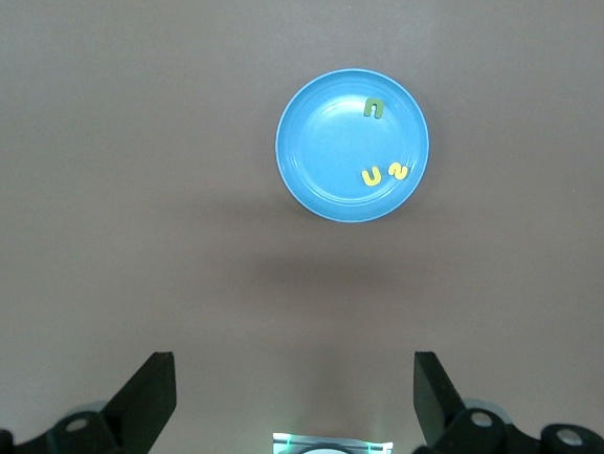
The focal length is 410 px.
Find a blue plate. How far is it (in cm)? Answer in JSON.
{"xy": [318, 151], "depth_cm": 54.1}
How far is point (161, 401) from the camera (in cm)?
13.8
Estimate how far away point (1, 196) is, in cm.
57.9
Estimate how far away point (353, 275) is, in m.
0.588
